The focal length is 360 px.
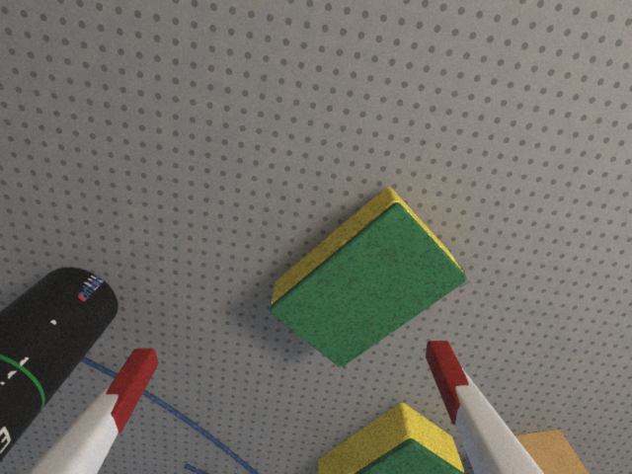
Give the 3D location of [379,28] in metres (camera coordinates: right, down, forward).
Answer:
(0.033, -0.109, 0.189)

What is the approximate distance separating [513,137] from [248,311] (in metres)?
0.208

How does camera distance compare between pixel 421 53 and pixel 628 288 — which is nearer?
pixel 421 53

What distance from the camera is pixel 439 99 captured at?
0.204 meters

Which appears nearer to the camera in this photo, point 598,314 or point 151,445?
point 598,314

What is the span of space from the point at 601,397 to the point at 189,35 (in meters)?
0.407

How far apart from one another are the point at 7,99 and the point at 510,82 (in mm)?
281

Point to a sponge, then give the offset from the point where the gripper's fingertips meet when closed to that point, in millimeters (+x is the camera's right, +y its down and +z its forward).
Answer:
(365, 279), offset (38, -13, 95)

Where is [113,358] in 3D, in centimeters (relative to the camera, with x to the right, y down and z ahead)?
(-16.2, 9.7, 28.9)

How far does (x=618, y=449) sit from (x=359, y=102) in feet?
1.296

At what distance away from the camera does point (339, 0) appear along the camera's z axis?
0.184 metres

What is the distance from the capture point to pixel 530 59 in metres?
0.195

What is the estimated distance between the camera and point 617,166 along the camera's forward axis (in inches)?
8.67

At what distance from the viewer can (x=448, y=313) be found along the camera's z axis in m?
0.269

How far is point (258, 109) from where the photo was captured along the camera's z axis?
8.14 inches

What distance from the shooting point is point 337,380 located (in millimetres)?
299

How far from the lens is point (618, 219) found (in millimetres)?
235

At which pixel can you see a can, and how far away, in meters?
(47, 343), 0.198 meters

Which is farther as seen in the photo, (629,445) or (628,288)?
(629,445)
